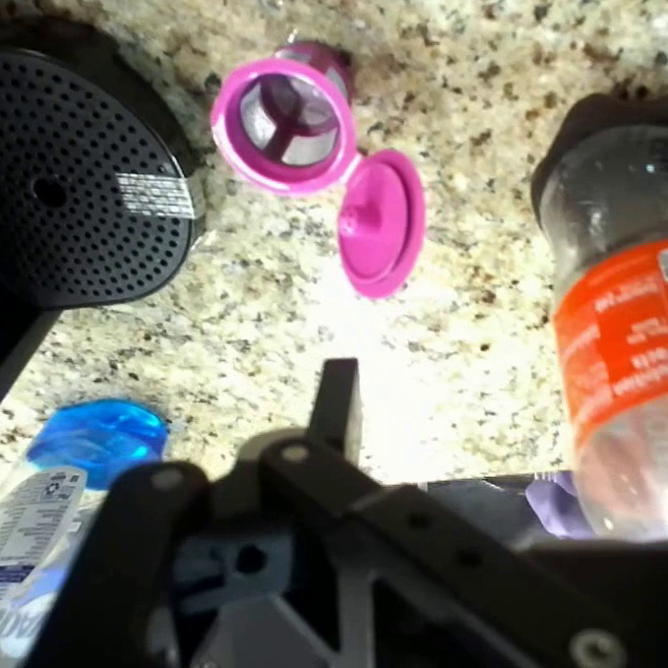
the pink lid at (x=383, y=207)_width: 3.0 centimetres
lens-to-pink lid at (x=383, y=207) distance: 24.7 centimetres
the pink lid at (x=383, y=207) len: 5.1 centimetres
